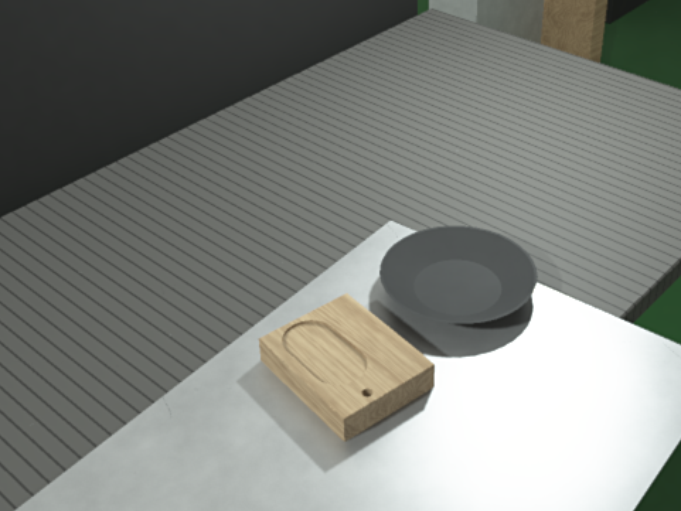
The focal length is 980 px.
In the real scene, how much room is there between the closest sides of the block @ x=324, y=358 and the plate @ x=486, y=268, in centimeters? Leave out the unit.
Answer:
3.0
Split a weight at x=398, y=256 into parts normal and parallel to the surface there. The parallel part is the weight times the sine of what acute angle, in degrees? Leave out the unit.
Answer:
34
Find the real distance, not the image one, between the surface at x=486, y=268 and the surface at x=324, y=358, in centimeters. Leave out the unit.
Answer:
22.3
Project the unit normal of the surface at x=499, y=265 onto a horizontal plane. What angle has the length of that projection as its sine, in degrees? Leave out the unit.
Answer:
28
